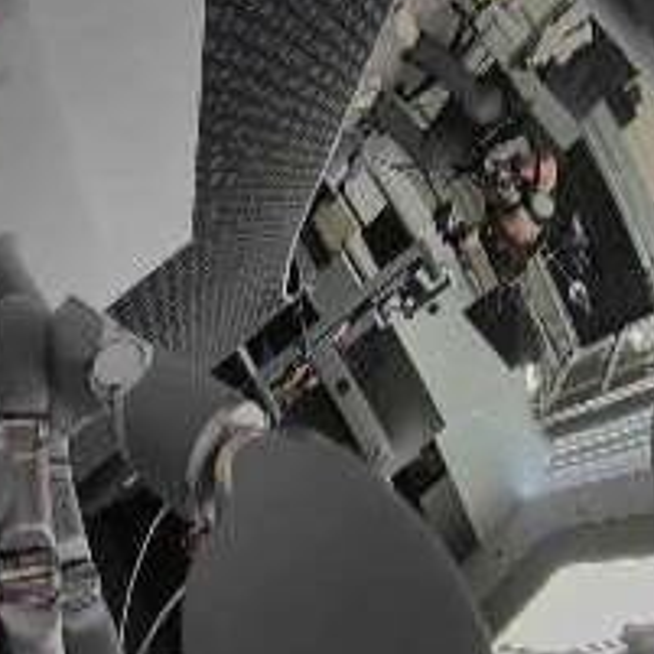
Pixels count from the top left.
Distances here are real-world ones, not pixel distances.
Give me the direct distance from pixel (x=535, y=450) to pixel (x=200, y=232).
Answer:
390.9 centimeters
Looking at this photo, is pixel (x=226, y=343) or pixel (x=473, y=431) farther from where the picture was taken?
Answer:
Pixel (x=473, y=431)
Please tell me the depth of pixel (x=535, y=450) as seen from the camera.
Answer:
360.2 centimeters
